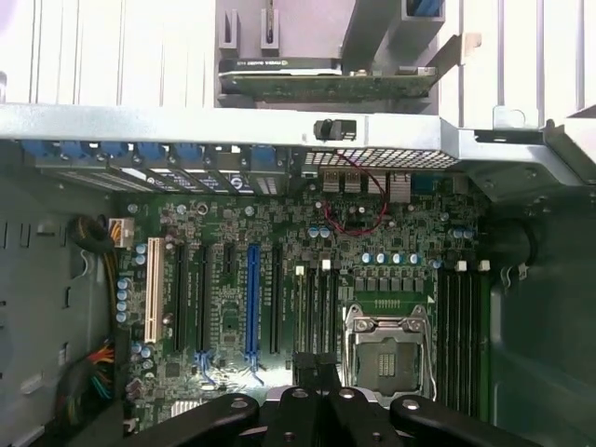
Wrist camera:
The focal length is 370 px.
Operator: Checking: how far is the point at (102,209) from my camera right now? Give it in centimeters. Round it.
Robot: 30
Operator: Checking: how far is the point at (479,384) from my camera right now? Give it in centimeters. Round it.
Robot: 32
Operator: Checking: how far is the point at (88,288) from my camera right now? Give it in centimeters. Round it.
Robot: 28
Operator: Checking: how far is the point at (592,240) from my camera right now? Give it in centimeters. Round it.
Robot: 21
